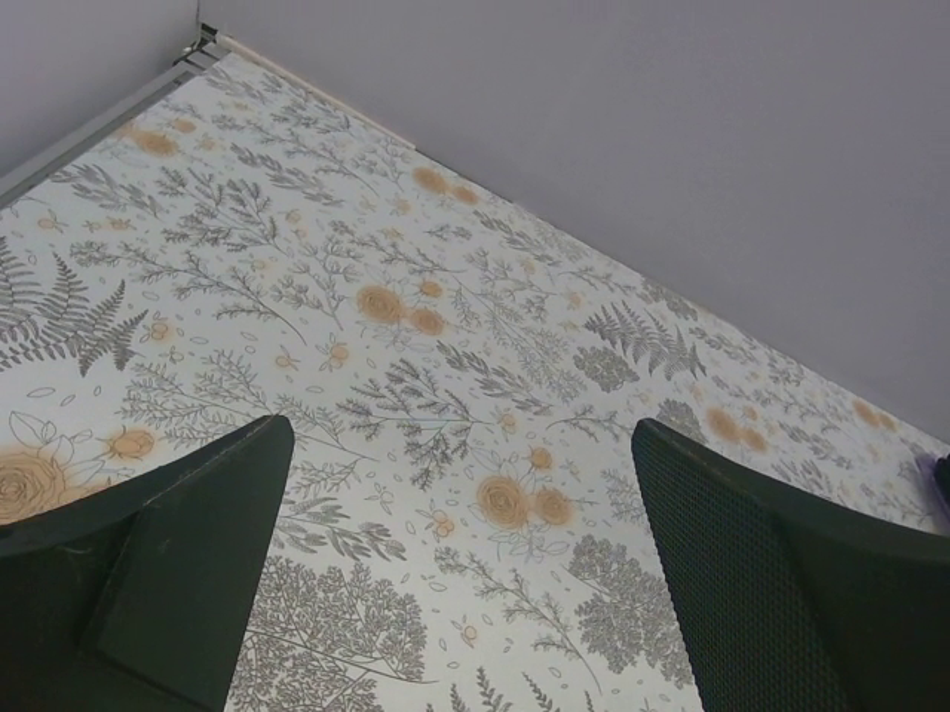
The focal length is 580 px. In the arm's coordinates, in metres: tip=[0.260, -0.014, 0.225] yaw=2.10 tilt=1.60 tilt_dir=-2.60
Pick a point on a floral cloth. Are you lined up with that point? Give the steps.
Floral cloth: pixel (248, 255)
Where the gripper would land if lowered vertically: (271, 646)
Offset right in the image ≈ -0.077 m
Offset up in the image ≈ 0.265 m
Image right, in the arm's axes = (cos(yaw), sin(yaw)) = (cos(2.10), sin(2.10)) = (-0.505, 0.863)
Image up, in the arm's axes = (-sin(yaw), cos(yaw)) = (-0.863, -0.505)
Move = offset right × image right + offset up × image up = -0.077 × (-0.505, 0.863) + 0.265 × (-0.863, -0.505) = (-0.190, -0.200) m
Target = tip + move = (0.260, -0.014) + (-0.190, -0.200) = (0.070, -0.214) m
Length of the move = √((-0.190)² + (-0.200)²) = 0.276 m
Lined up (within 0.02 m)? 0.276 ≥ 0.02, so no
